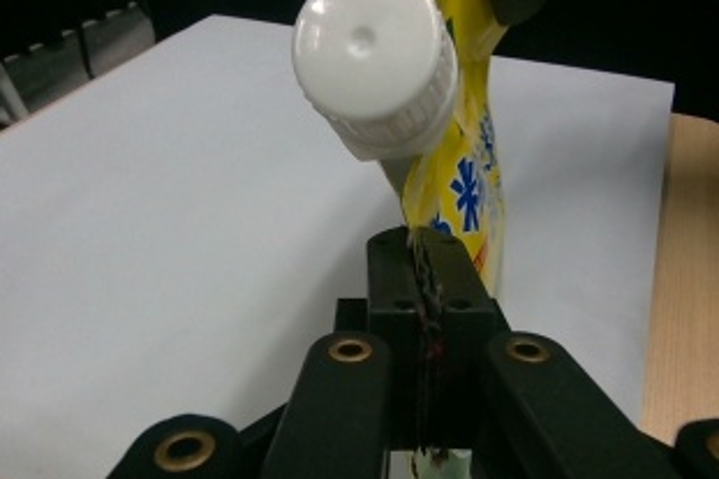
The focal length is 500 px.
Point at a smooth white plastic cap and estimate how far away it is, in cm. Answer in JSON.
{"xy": [375, 63], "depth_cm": 8.1}
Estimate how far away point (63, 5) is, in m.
1.900
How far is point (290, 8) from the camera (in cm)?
103.4
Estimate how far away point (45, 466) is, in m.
0.217
